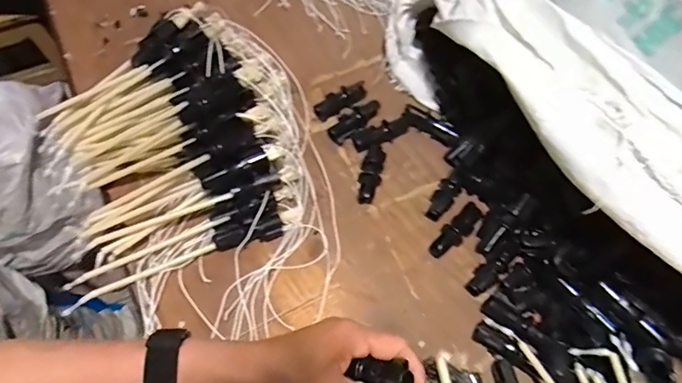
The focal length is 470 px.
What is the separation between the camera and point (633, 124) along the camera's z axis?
1.186 ft

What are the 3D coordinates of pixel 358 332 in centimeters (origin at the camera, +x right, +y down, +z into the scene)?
(1.2, 10.1, 33.7)

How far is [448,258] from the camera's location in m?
0.479

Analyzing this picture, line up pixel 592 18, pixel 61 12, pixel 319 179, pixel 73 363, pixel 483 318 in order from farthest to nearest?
pixel 61 12 → pixel 319 179 → pixel 483 318 → pixel 592 18 → pixel 73 363

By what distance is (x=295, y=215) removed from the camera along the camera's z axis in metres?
0.475

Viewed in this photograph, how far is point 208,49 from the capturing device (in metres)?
0.462

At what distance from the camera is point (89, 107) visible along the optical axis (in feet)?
1.578

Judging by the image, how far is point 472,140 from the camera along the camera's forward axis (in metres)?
0.503

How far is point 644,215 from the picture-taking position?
0.354m

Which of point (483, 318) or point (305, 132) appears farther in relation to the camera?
point (305, 132)

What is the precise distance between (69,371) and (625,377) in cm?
42.2

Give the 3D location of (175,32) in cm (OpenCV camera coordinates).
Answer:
(-17.7, -17.0, 50.5)

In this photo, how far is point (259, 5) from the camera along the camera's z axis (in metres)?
0.611

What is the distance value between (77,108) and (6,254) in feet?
1.480

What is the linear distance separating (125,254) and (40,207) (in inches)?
12.77

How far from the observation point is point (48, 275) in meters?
0.839

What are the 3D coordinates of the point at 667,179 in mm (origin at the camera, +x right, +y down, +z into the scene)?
(247, -9, 359)

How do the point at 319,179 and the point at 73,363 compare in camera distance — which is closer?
the point at 73,363

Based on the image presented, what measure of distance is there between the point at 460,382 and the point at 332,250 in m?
0.167

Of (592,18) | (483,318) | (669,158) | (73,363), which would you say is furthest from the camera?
(483,318)

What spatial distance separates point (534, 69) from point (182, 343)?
354mm

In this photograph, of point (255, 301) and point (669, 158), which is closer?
point (669, 158)

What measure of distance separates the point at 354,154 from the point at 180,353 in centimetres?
28.7
